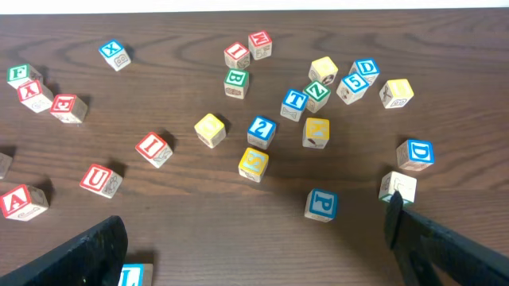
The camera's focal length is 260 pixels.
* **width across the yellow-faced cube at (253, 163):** 3.2cm
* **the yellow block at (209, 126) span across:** 3.1cm
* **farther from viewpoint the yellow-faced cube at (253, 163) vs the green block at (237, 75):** the green block
